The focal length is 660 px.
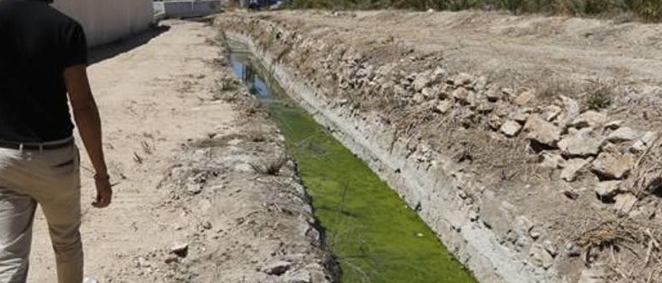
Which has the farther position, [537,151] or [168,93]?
[168,93]

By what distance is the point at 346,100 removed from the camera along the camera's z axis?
503 inches

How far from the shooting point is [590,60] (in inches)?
366

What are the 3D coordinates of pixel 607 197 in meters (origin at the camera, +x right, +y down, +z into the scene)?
(2.22, 0.45, 5.21)

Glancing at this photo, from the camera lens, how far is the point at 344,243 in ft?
22.4

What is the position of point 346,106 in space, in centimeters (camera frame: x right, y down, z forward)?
(30, -67, 1261)

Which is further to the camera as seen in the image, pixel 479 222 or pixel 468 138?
pixel 468 138

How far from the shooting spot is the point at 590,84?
6.86 meters

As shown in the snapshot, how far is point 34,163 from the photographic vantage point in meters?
2.95

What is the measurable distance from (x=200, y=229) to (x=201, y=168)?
1.60 m

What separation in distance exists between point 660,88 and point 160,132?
590 centimetres

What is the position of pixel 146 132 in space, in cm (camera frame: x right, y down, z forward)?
(-231, -11, 855)

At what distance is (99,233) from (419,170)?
14.3ft

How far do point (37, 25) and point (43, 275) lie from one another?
202cm

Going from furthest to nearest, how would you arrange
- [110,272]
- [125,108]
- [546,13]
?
[546,13] → [125,108] → [110,272]

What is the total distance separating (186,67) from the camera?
16598mm

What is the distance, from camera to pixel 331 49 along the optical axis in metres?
16.0

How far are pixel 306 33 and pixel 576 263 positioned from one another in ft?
53.4

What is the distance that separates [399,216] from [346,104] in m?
5.04

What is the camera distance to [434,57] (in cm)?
1083

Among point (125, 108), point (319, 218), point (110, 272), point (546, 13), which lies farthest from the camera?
point (546, 13)

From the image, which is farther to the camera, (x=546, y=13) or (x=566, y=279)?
(x=546, y=13)

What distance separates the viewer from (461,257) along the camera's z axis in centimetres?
664
